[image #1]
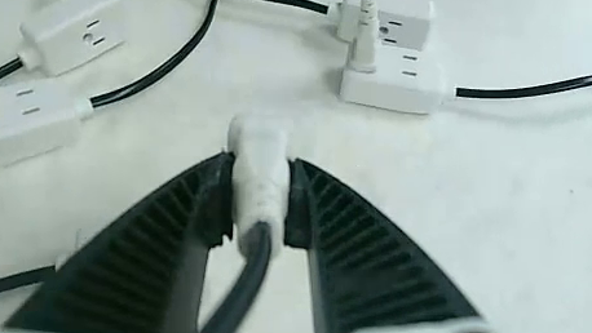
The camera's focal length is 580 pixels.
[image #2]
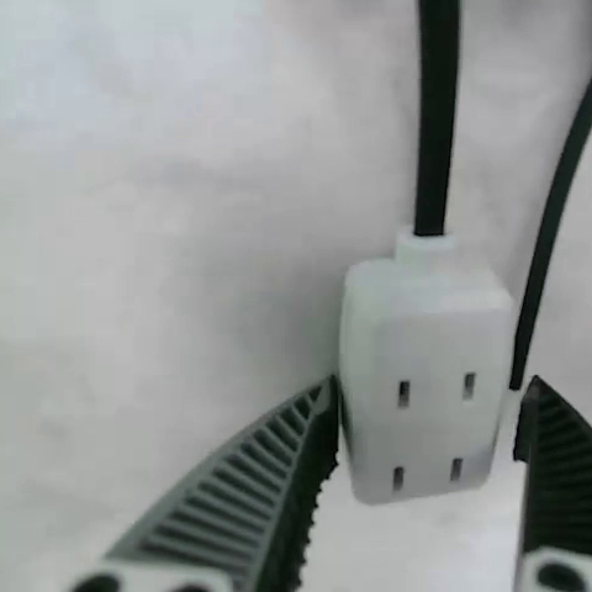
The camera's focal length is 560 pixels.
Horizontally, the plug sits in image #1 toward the left.
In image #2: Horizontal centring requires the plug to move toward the left.
